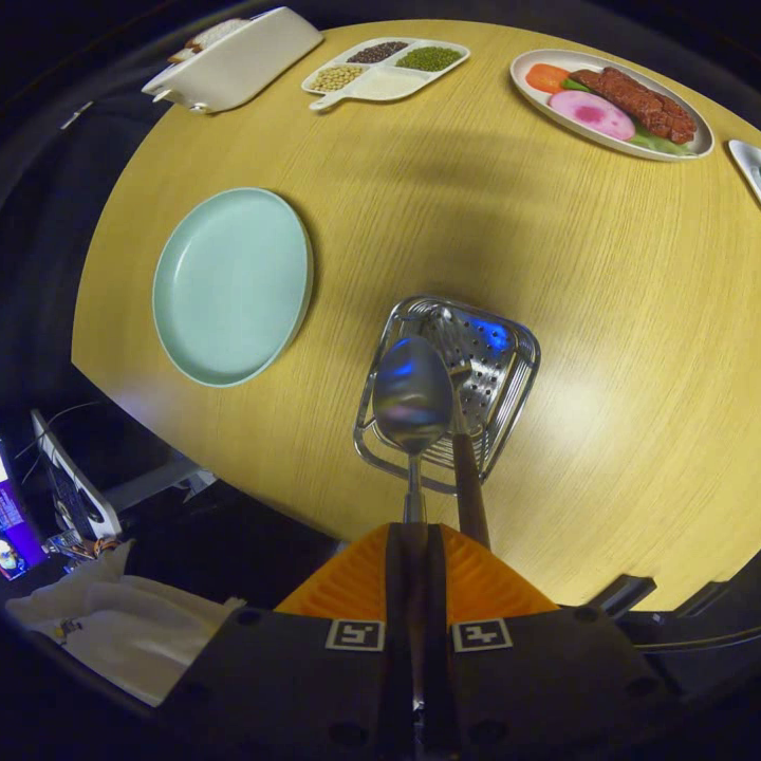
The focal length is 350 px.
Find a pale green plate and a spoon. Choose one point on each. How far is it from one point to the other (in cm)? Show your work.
Pale green plate: pixel (235, 265), depth ≈ 27.0 cm
Spoon: pixel (413, 389), depth ≈ 14.5 cm
Offset in the image plane ≈ 21.7 cm
Depth offset = 27.0 − 14.5 = 12.5 cm
Straight-line distance = √(offset in the image plane² + depth offset²) = √(21.7² + 12.5²) = 25.0 cm
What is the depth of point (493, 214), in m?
0.225
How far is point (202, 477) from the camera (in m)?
1.281
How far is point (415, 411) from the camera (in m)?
0.144
